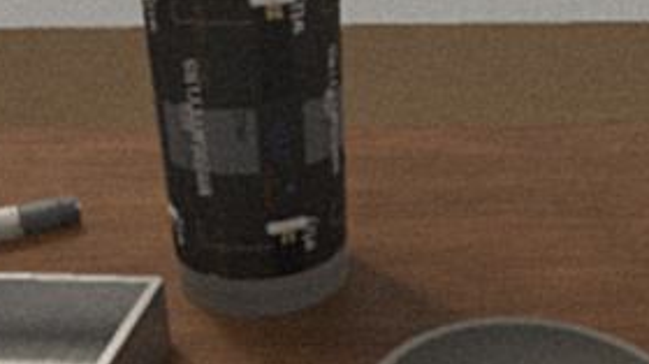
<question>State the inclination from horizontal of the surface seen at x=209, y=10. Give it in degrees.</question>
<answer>90°</answer>
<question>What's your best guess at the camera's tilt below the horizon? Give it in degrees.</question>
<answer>23°</answer>
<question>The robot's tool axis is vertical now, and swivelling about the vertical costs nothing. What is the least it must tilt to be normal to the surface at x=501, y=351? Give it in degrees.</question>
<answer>64°</answer>
